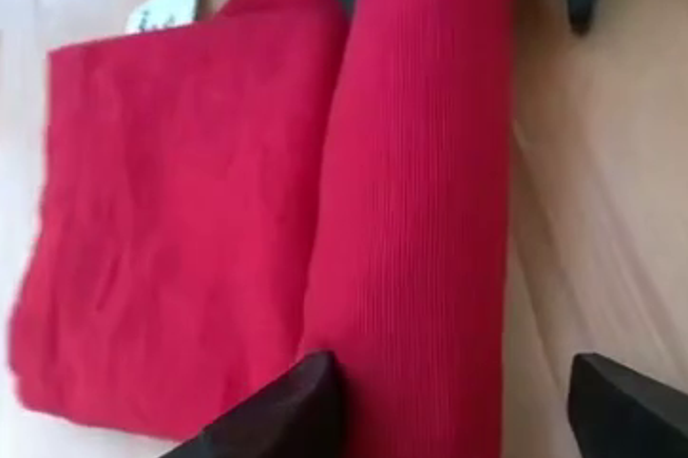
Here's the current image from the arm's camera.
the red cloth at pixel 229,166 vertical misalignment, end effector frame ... Up by 0.029 meters
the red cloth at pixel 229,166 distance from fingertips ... 0.096 meters
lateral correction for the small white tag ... Left
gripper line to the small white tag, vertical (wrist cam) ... Up by 0.073 meters
